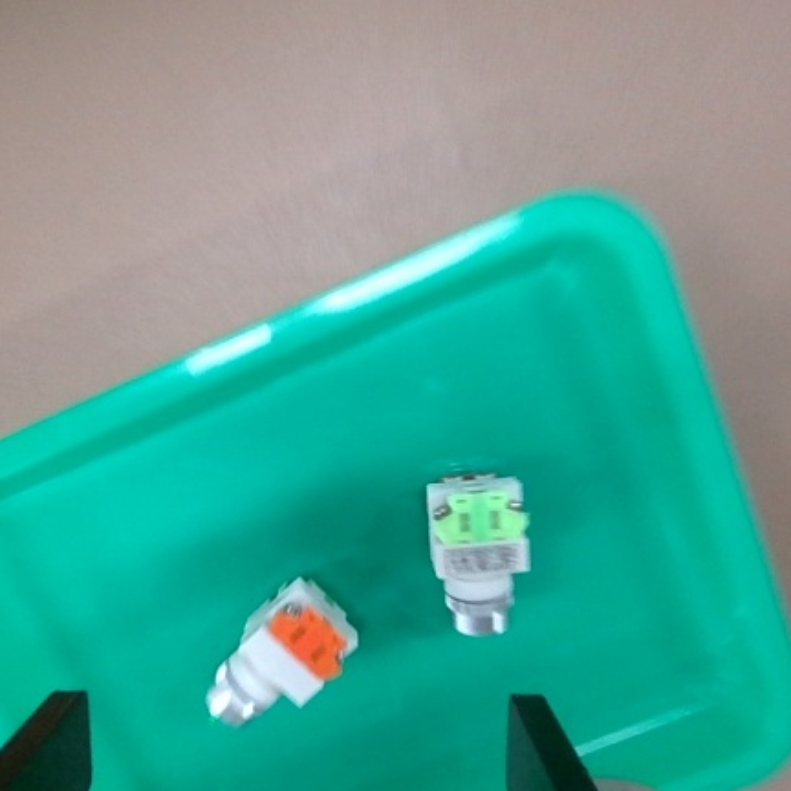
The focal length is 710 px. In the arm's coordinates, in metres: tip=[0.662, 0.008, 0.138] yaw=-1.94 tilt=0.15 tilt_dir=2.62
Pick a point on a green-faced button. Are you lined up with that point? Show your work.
Green-faced button: at (478, 533)
Where the gripper would land: (329, 507)
Error right in the picture ≈ 0.060 m
Error up in the picture ≈ -0.002 m
Picture right, in the arm's axes = (cos(yaw), sin(yaw)) = (cos(-1.94), sin(-1.94)) = (-0.361, -0.933)
Picture up, in the arm's axes = (-sin(yaw), cos(yaw)) = (0.933, -0.361)
Move = error right × picture right + error up × picture up = 0.060 × (-0.361, -0.933) + (-0.002) × (0.933, -0.361) = (-0.024, -0.055) m
Target = tip + move = (0.662, 0.008) + (-0.024, -0.055) = (0.638, -0.047) m
Length of the move = √((-0.024)² + (-0.055)²) = 0.060 m
Lined up (within 0.02 m)? 0.060 ≥ 0.02, so no
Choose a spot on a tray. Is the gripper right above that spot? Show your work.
Tray: at (85, 542)
Where the gripper would land: (329, 507)
Error right in the picture ≈ -0.108 m
Error up in the picture ≈ -0.014 m
Picture right, in the arm's axes = (cos(yaw), sin(yaw)) = (cos(-1.94), sin(-1.94)) = (-0.361, -0.933)
Picture up, in the arm's axes = (-sin(yaw), cos(yaw)) = (0.933, -0.361)
Move = error right × picture right + error up × picture up = -0.108 × (-0.361, -0.933) + (-0.014) × (0.933, -0.361) = (0.026, 0.106) m
Target = tip + move = (0.662, 0.008) + (0.026, 0.106) = (0.688, 0.114) m
Length of the move = √(0.026² + 0.106²) = 0.109 m
Lined up (within 0.02 m)? 0.109 ≥ 0.02, so no
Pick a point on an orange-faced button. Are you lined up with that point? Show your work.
Orange-faced button: at (286, 649)
Where the gripper would land: (329, 507)
Error right in the picture ≈ -0.017 m
Error up in the picture ≈ -0.050 m
Picture right, in the arm's axes = (cos(yaw), sin(yaw)) = (cos(-1.94), sin(-1.94)) = (-0.361, -0.933)
Picture up, in the arm's axes = (-sin(yaw), cos(yaw)) = (0.933, -0.361)
Move = error right × picture right + error up × picture up = -0.017 × (-0.361, -0.933) + (-0.050) × (0.933, -0.361) = (-0.041, 0.034) m
Target = tip + move = (0.662, 0.008) + (-0.041, 0.034) = (0.621, 0.042) m
Length of the move = √((-0.041)² + 0.034²) = 0.053 m
Lined up (within 0.02 m)? 0.053 ≥ 0.02, so no
